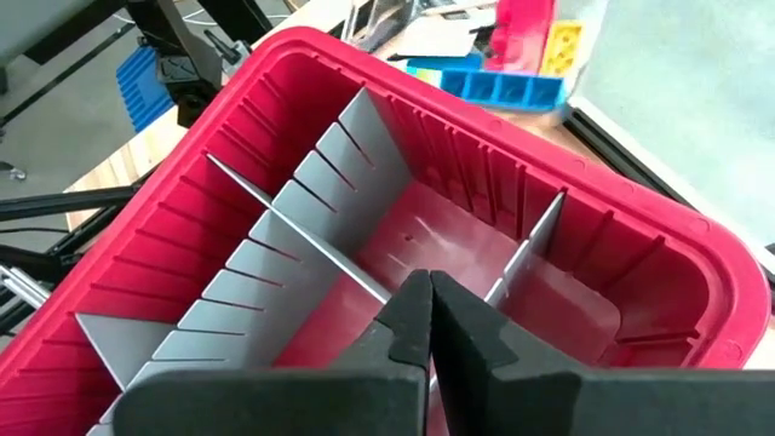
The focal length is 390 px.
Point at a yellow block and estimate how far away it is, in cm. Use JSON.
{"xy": [563, 38], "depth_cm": 50.6}
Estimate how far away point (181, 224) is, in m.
0.384
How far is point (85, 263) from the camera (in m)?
0.344
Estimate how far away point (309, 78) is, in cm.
39.3
